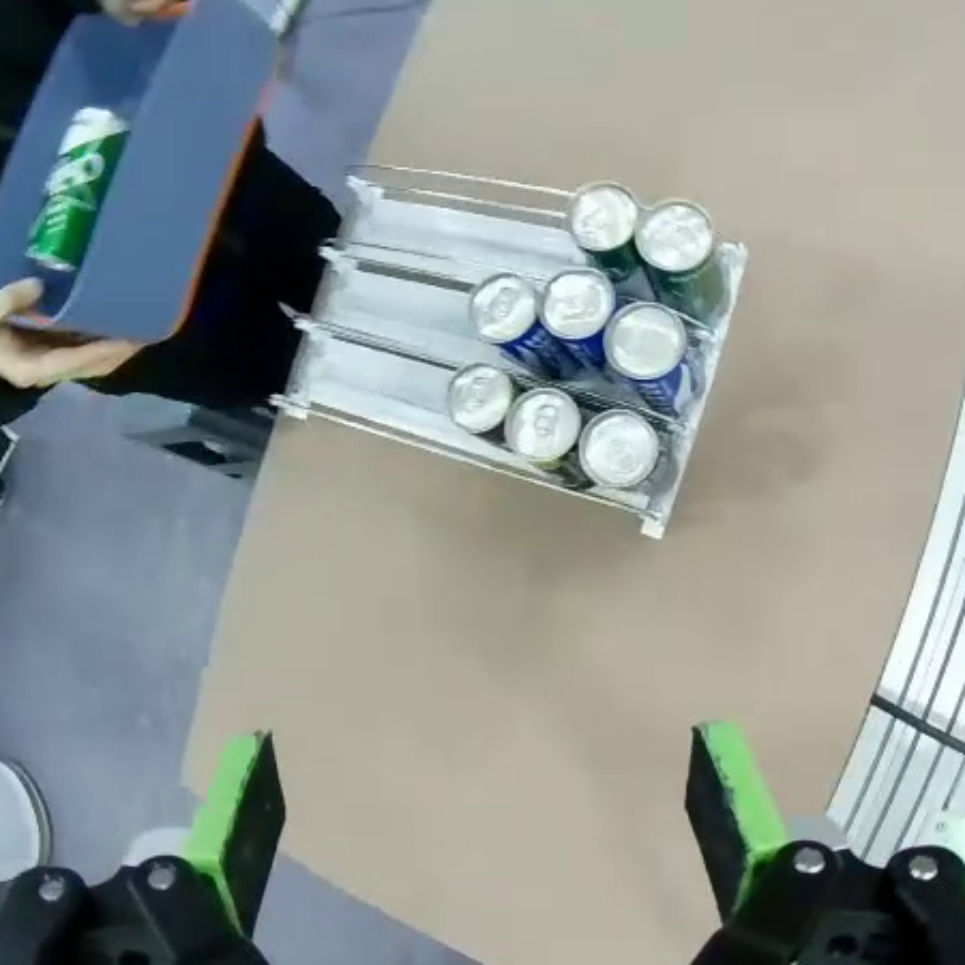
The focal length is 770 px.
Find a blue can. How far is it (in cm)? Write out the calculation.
Location: (646, 335)
Opposite edges: (611, 367), (687, 353)
Span in pixels = √((687 − 611)² + (367 − 353)²) = 77 px
Real span ≈ 5.0 cm
Depth = focal length × real span ÷ span in pixels = 770 × 5.0 ÷ 77 = 50.0 cm
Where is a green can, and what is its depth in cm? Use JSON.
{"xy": [676, 239], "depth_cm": 47.8}
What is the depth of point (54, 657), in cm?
204.7
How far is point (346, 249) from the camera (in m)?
0.73
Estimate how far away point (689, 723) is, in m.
0.59
